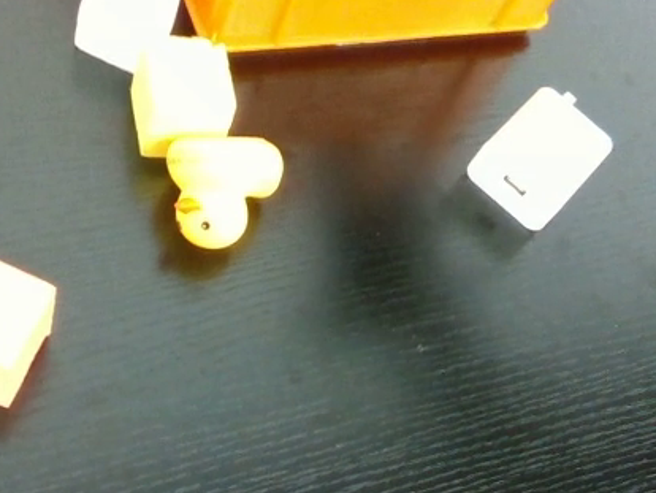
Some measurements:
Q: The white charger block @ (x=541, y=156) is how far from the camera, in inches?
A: 18.2
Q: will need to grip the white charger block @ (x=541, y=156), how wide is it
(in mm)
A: 59
